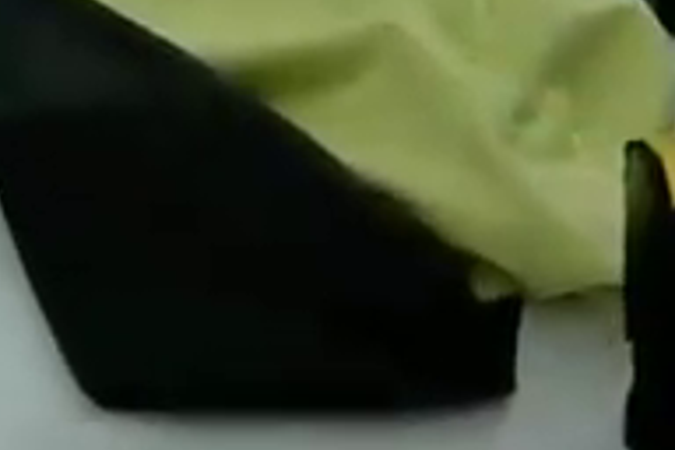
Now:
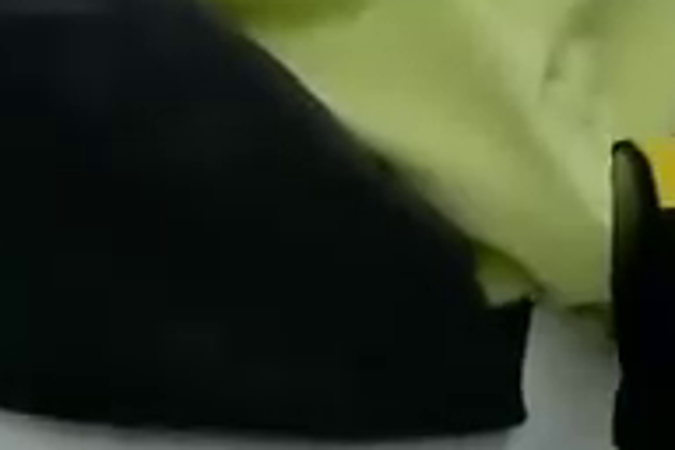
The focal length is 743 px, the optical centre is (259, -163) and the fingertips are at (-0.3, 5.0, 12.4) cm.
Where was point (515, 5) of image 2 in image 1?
[492, 59]
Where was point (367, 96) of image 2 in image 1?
[368, 146]
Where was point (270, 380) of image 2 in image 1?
[300, 367]
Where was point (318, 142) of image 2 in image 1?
[328, 185]
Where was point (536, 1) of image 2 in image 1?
[511, 55]
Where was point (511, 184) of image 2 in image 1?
[495, 208]
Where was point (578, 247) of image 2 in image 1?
[554, 255]
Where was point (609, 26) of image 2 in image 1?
[579, 70]
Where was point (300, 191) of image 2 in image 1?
[316, 223]
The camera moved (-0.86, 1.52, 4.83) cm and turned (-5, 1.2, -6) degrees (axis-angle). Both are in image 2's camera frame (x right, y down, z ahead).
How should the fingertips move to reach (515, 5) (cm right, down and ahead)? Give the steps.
In image 1: (492, 59)
Lens distortion: significant, but it mostly cancels in the depth
Corrected for the turn = (492, 59) rotated by (5, -1.2, 6) degrees = (450, 10)
Shift in x = 450 - 515 = -65 px
Pixels from centre = 450 - 259 = 191 px
Depth = (focal length · move right - pixels from centre · move ahead) / shift = (743 · (-0.86) - 191 · 4.83) / (-65) = (-638.98 - 922.53) / (-65) = -1561.51 / (-65) = 24.0 cm
Right of the camera ≈ 8.8 cm
Down from the camera ≈ 5.8 cm
Offset = (right, down, depth) - fingertips = (8.8, 5.8, 24.0) - (-0.3, 5.0, 12.4) = (9.1, 0.8, 11.6) cm
Between the fingers? no
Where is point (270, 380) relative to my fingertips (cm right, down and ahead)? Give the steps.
In image 1: (300, 367)
Lens distortion: too large to triangulate
Estimated depth ≈ 12.6 cm
Right of the camera ≈ 0.2 cm
Down from the camera ≈ 11.5 cm
Offset = (right, down, depth) - fingertips = (0.2, 11.5, 12.6) - (-0.3, 5.0, 12.4) = (0.5, 6.5, 0.2) cm
Between the fingers? no
